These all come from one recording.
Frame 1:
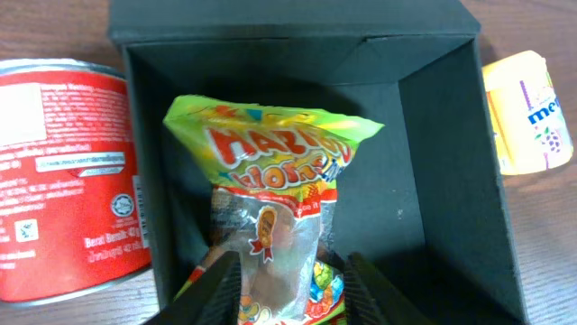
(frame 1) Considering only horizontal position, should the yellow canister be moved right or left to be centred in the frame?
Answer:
left
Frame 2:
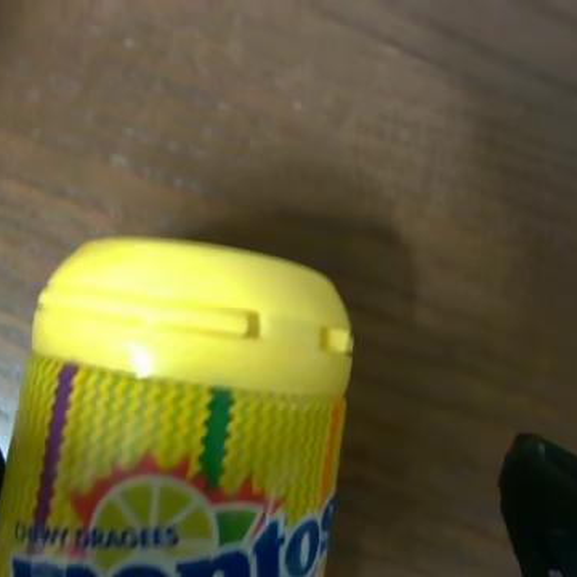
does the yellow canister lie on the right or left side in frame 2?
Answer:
left
